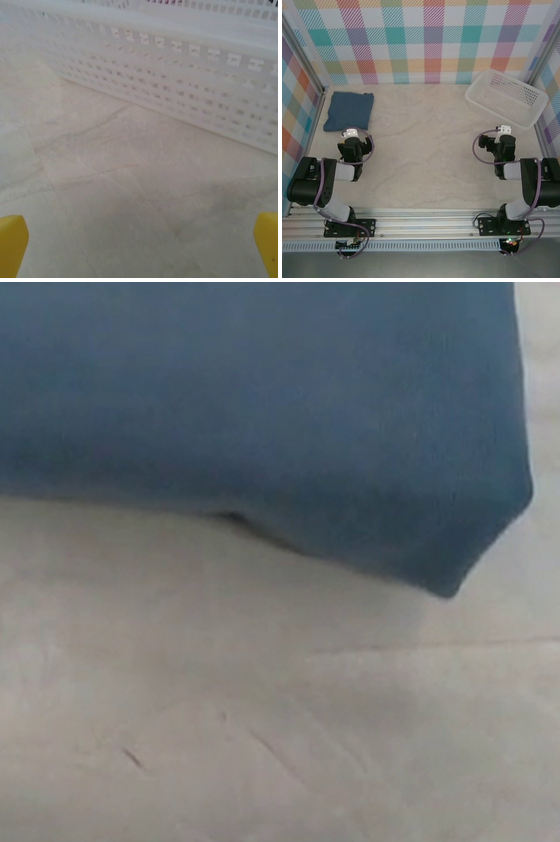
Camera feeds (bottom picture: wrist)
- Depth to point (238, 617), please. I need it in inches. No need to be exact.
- 7 in or so.
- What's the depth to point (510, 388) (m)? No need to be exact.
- Estimated at 0.17 m.
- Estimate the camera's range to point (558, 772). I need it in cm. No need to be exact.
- 16 cm from the camera.
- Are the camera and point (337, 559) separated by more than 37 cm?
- no
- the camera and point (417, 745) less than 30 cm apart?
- yes
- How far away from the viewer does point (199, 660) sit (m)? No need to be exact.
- Around 0.17 m.
